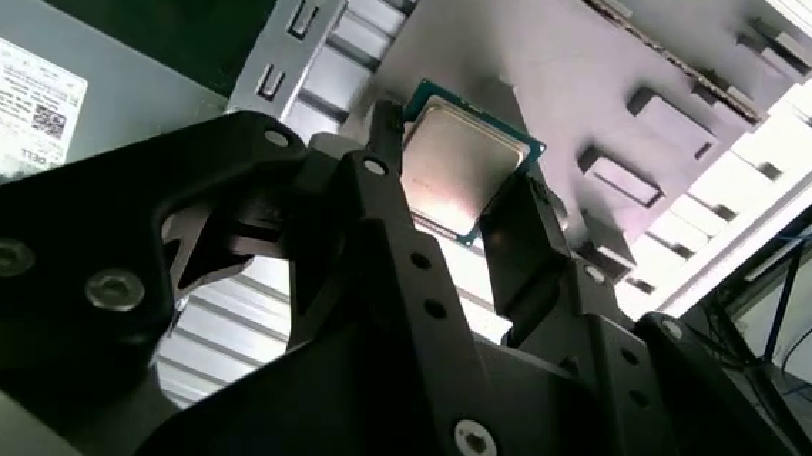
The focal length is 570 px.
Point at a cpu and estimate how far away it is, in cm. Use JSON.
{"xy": [466, 150], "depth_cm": 14.6}
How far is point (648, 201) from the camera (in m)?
0.37
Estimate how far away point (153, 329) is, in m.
0.06
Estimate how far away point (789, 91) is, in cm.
34.6
